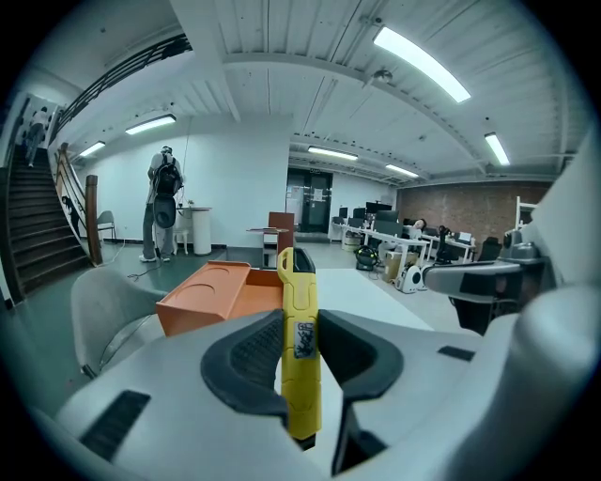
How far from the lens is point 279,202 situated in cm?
261.5

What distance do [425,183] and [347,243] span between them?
12.185 feet

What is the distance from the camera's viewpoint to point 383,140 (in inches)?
105.50

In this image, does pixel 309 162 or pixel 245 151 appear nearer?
pixel 245 151

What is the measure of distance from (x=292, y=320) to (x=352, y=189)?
5120mm

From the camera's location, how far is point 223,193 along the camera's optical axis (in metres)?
2.363

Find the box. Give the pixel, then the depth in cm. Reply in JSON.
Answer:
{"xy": [222, 297], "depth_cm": 25.8}

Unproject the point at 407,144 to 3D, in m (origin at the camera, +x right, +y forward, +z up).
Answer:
(2.586, 2.550, 2.354)

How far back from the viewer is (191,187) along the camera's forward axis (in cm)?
220.7

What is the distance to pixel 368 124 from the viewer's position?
7.309 feet

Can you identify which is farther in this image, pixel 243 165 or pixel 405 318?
pixel 243 165

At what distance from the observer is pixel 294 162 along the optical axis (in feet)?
13.739

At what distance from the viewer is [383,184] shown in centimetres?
471.6

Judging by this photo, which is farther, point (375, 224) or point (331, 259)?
point (331, 259)

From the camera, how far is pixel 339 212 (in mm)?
4589

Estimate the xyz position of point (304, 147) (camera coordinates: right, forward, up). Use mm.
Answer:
(131, 3655, 2690)

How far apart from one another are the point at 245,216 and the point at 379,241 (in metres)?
3.216

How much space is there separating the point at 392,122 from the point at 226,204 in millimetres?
3541

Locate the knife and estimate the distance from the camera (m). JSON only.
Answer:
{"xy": [300, 348], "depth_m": 0.090}
